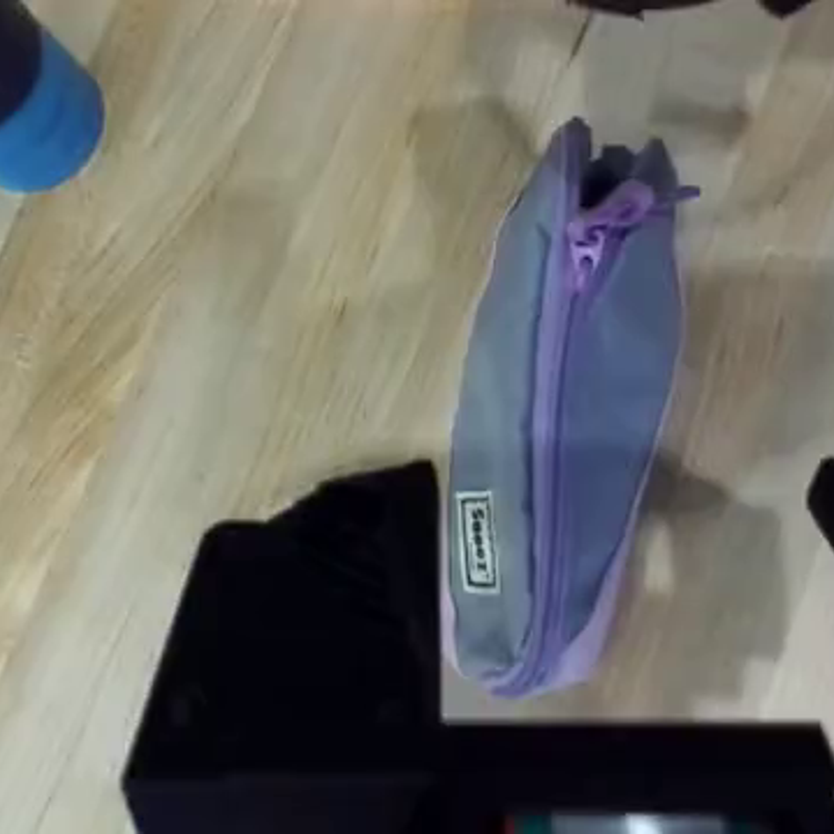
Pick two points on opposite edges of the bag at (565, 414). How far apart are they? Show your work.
Real size ≈ 8.0 cm
Edges: (462, 389), (655, 437)
Apparent size = √((655 - 462)² + (437 - 389)²) = 199 px
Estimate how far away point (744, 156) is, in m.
0.39
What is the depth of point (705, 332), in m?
0.38
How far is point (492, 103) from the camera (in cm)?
40.5
